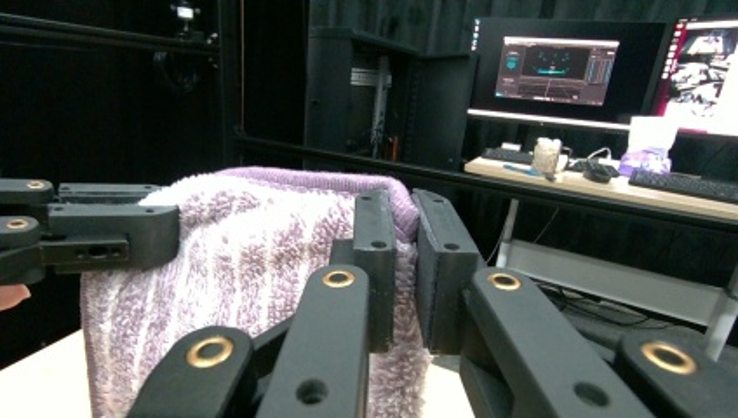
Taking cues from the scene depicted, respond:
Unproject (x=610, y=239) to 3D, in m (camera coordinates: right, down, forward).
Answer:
(1.114, 0.142, 1.732)

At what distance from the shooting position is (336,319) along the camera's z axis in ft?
0.198

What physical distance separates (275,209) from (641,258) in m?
2.012

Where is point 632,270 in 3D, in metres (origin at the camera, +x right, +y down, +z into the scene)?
(1.001, 0.236, 1.423)

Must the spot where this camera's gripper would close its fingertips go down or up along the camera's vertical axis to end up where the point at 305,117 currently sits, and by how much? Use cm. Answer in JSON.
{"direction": "up", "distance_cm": 33.6}

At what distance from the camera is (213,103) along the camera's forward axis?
4.644 feet

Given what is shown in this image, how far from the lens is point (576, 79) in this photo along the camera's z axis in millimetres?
1354

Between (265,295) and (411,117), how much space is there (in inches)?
77.25

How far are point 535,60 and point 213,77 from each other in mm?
1179

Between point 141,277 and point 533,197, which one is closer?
point 141,277

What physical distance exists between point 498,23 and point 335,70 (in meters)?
0.636

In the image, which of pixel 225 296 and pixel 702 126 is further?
pixel 702 126

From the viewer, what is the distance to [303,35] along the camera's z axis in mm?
1279

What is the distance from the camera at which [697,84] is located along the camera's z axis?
1204 mm

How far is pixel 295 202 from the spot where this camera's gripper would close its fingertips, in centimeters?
4.8

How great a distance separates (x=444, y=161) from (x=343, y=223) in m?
1.524

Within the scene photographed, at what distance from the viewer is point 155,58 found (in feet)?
3.954

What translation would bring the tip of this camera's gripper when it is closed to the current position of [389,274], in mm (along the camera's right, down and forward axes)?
(-4, 8, -30)

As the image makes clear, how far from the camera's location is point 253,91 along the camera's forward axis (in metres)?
1.410

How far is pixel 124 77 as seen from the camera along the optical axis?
1180 mm

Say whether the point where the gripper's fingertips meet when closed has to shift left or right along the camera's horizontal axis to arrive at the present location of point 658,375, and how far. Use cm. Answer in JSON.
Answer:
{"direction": "right", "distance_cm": 3.2}

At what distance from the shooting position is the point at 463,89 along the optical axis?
146.3 centimetres

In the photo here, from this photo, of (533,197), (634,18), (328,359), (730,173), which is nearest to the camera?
(328,359)

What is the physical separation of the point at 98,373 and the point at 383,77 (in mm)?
1962

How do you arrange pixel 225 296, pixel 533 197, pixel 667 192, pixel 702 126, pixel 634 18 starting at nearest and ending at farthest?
pixel 225 296 < pixel 533 197 < pixel 667 192 < pixel 702 126 < pixel 634 18

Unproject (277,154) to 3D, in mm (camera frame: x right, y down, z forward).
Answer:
(-326, -196, 1360)
